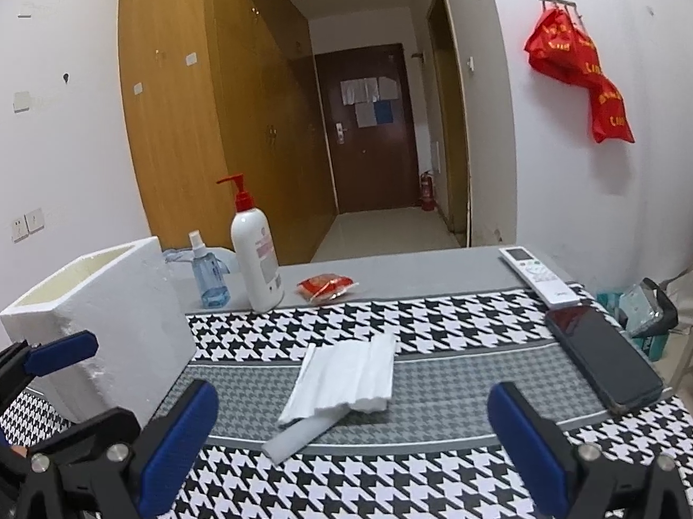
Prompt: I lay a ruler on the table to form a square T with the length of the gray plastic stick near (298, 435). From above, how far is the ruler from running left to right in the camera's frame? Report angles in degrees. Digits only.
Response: 54

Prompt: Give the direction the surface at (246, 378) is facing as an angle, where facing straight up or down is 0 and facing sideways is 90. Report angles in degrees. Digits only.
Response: 0

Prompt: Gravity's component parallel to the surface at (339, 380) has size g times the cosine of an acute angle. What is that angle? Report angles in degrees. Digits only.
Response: 82

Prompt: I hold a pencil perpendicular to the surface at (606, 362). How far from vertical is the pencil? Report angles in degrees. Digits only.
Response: 0

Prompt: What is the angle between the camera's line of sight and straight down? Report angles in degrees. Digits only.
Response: 69

